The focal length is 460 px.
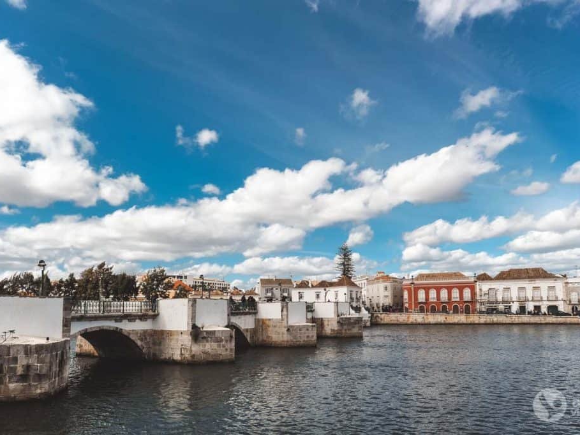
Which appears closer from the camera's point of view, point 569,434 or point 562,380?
point 569,434

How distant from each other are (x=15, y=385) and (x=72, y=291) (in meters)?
50.6

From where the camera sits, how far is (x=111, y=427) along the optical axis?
18.0m

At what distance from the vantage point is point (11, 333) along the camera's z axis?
2110cm

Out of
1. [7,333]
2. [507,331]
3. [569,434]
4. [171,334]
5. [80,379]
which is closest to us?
[569,434]

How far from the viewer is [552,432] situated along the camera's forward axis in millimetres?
17747

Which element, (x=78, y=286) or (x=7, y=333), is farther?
(x=78, y=286)

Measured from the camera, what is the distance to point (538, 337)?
53716 mm

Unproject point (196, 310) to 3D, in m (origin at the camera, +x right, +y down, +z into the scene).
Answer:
(-6.61, 6.57, 32.41)

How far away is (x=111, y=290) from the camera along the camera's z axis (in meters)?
64.0

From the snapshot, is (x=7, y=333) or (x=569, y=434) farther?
(x=7, y=333)

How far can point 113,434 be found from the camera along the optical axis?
1711cm

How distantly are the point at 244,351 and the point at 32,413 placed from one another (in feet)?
74.6

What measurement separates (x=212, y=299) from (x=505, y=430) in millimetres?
21964

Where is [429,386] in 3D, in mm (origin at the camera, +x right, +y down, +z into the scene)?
(7876, 9525, 25756)

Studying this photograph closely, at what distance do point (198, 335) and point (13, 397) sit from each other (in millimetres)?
13504

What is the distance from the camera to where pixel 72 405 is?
20.5 metres

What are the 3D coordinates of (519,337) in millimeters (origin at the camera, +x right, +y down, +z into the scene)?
(27109, 14226, 53833)

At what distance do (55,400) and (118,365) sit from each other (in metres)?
11.2

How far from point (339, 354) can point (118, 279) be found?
38.2 meters

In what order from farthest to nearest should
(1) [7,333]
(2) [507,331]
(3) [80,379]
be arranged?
(2) [507,331], (3) [80,379], (1) [7,333]

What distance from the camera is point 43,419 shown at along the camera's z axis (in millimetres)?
18145

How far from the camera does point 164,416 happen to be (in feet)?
63.7
